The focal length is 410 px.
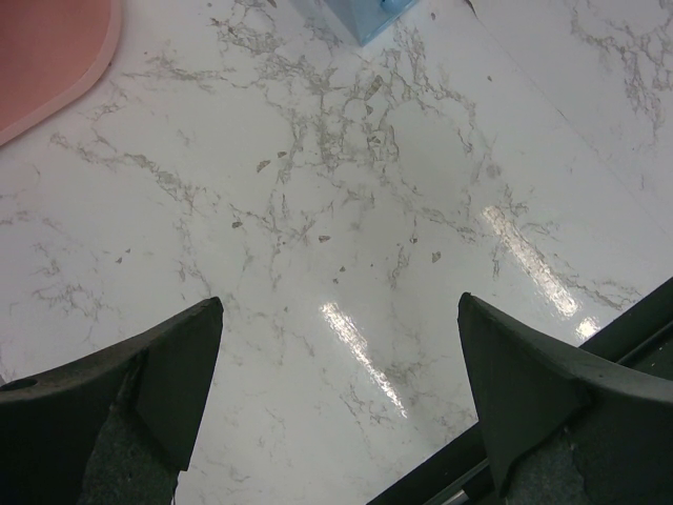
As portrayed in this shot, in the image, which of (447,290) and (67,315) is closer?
(447,290)

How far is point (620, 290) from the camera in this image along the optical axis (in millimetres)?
358

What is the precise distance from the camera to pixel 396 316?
1.240 ft

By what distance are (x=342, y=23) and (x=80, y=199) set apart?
12.29 inches

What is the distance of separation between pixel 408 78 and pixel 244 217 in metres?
0.202

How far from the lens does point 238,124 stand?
398 mm

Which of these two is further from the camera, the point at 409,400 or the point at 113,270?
the point at 113,270

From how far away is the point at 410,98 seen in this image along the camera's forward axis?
382 mm

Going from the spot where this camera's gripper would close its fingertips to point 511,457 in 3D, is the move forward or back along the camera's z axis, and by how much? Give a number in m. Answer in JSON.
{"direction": "back", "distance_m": 0.047}

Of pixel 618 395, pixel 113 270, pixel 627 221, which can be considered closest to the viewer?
pixel 618 395

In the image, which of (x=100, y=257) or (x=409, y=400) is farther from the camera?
(x=100, y=257)

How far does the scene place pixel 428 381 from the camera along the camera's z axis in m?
0.374

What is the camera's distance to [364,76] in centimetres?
38.7

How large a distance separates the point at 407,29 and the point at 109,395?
40.0 centimetres

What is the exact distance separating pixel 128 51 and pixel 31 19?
8.7 centimetres

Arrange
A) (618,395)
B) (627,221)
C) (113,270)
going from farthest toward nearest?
(113,270)
(627,221)
(618,395)

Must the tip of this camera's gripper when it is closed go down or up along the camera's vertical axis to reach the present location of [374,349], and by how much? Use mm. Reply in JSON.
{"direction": "down", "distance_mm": 69}

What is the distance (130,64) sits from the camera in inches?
16.21

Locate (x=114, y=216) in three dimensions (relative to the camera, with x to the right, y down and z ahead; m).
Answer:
(-0.228, -0.038, 0.409)

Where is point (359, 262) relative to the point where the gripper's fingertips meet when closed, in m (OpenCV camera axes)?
(0.017, -0.011, 0.234)

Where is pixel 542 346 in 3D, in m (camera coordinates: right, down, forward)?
(0.047, 0.022, 0.096)

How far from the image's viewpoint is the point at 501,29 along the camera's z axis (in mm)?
375

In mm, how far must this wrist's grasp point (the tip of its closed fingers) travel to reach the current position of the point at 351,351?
243

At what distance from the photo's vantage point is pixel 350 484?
1.241 ft

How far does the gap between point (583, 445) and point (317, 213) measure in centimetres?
33.1

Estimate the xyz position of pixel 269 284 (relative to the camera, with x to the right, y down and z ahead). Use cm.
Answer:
(-6.9, 2.9, 39.1)

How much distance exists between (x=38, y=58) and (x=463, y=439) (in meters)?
0.535
